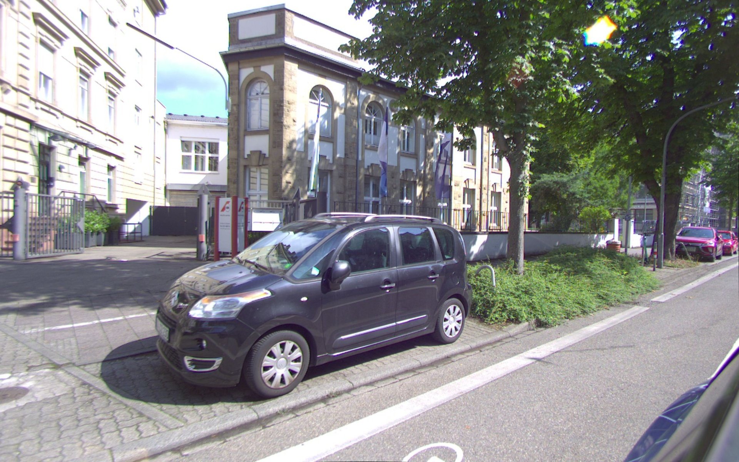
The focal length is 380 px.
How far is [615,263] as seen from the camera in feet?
32.4

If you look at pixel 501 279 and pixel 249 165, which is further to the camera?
pixel 249 165

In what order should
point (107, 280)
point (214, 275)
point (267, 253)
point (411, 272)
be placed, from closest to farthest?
point (214, 275) → point (411, 272) → point (267, 253) → point (107, 280)

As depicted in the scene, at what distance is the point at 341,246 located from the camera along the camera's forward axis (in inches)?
156

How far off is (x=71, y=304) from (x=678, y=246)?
24.0m

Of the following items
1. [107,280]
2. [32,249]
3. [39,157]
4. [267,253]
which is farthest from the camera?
[39,157]

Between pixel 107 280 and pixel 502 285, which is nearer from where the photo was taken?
pixel 502 285

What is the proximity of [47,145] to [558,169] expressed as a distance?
118ft

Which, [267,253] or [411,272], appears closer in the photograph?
[411,272]

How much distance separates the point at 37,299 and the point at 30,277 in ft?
8.14

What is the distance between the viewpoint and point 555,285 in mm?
7364

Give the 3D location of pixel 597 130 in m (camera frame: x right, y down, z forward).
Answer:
(11.62, -4.61, 19.07)

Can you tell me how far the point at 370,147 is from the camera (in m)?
18.3

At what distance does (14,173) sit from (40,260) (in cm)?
449

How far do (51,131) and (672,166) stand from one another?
80.1 feet

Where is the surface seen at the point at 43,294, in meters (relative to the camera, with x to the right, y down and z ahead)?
(-5.48, 1.12, 6.51)

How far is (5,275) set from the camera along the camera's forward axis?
8.33 meters

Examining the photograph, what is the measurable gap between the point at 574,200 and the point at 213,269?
1319 inches

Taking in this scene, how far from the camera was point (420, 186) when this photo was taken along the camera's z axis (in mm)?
20680

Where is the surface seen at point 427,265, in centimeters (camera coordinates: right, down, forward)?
(77, 47, 473)

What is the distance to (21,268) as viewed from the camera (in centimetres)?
931

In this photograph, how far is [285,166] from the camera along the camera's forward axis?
15.3 m

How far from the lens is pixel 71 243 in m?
12.3
